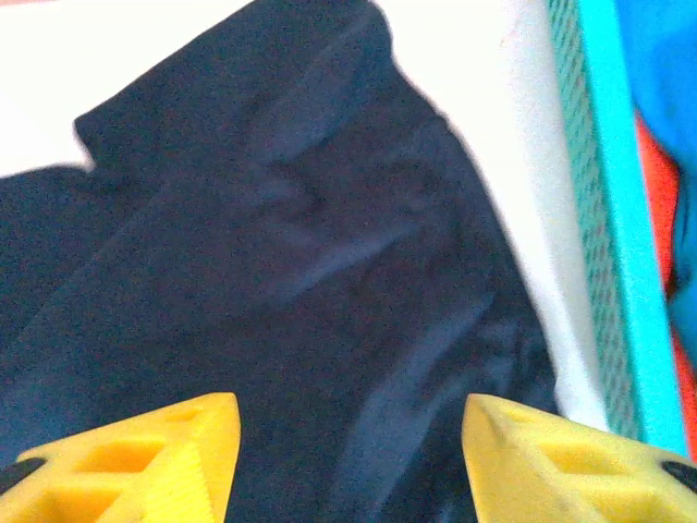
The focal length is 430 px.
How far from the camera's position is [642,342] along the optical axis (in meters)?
0.146

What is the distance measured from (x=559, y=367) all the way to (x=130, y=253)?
0.871 feet

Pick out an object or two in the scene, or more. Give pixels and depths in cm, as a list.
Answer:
- bright blue t-shirt (664, 65): 16.7 cm

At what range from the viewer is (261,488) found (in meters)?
0.245

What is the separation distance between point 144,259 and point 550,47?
283 mm

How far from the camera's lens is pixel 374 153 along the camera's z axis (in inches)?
10.34

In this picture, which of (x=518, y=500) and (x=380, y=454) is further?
(x=380, y=454)

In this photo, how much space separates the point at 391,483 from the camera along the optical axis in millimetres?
236

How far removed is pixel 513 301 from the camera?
0.245 meters

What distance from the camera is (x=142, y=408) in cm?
25.5

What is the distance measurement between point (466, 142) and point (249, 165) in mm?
134

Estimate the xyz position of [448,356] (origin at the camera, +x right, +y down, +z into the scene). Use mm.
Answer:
(58, 54, 245)

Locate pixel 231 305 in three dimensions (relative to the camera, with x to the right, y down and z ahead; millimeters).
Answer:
(-70, 27, 260)

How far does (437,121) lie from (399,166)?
0.036 m

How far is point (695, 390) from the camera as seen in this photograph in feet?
0.585

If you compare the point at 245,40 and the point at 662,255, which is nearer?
the point at 662,255

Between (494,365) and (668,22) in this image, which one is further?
(494,365)

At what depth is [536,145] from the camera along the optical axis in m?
0.254
